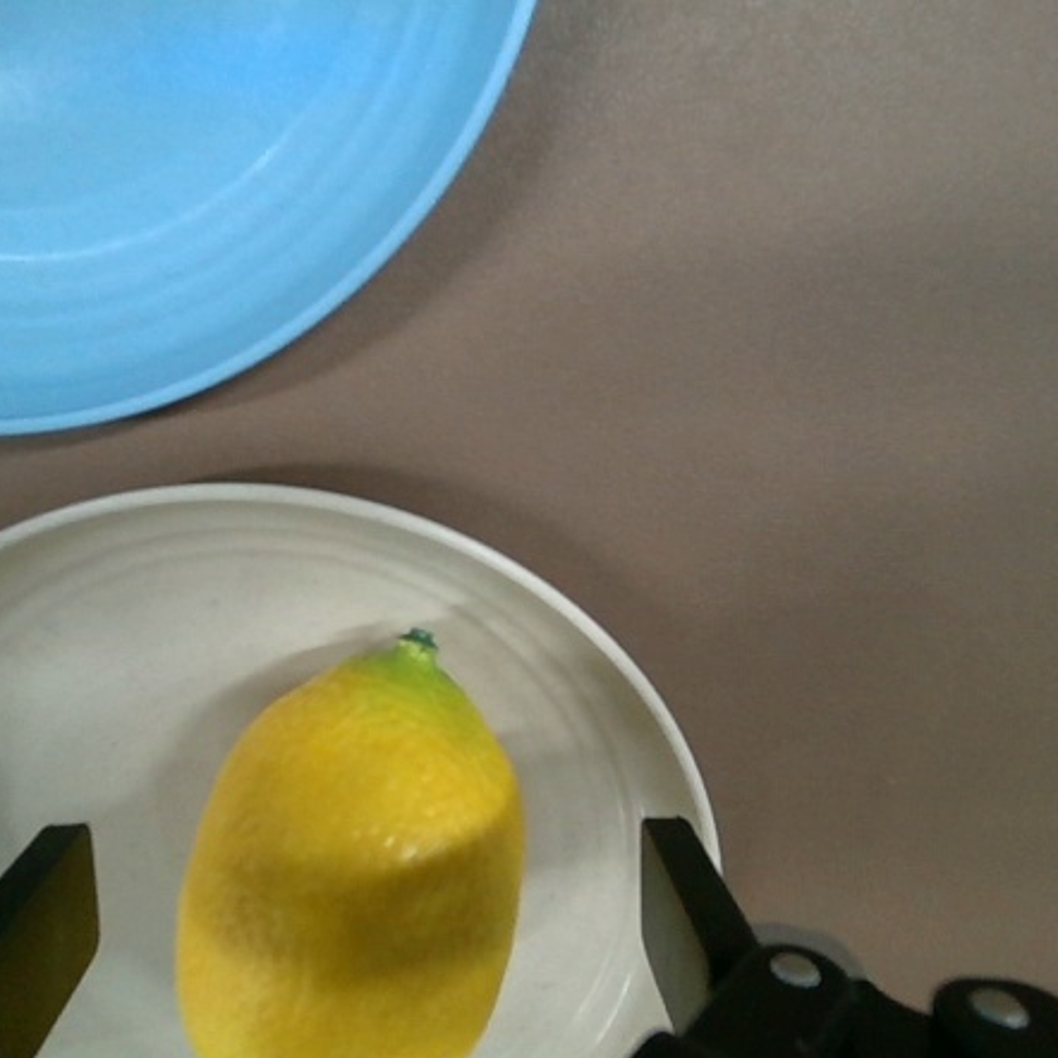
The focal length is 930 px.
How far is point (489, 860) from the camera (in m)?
0.157
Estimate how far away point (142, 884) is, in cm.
20.5
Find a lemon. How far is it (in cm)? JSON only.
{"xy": [350, 858], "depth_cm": 14.9}
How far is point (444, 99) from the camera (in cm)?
15.3
